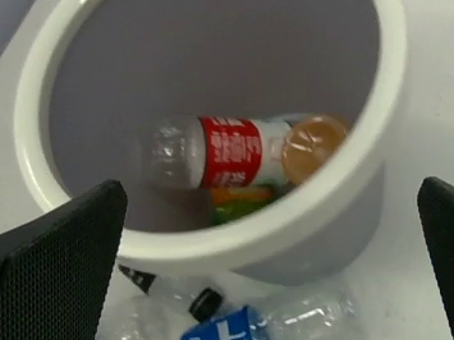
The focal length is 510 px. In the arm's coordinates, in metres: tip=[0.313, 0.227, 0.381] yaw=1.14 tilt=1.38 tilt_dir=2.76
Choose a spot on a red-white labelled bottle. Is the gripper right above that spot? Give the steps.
Red-white labelled bottle: at (228, 151)
Where the gripper would land: (378, 325)
Gap right in the image: about -0.100 m
Gap up in the image: about 0.125 m
Image right, in the arm's axes = (cos(yaw), sin(yaw)) = (cos(1.14), sin(1.14)) = (0.418, 0.909)
Image up, in the arm's axes = (-sin(yaw), cos(yaw)) = (-0.909, 0.418)
Move = gap right * image right + gap up * image up = -0.100 * (0.418, 0.909) + 0.125 * (-0.909, 0.418) = (-0.155, -0.039) m
New position = tip + move = (0.313, 0.227) + (-0.155, -0.039) = (0.158, 0.188) m
Length of the move = sqrt((-0.155)^2 + (-0.039)^2) = 0.160 m
Lined up (within 0.02 m)? 0.160 >= 0.02, so no
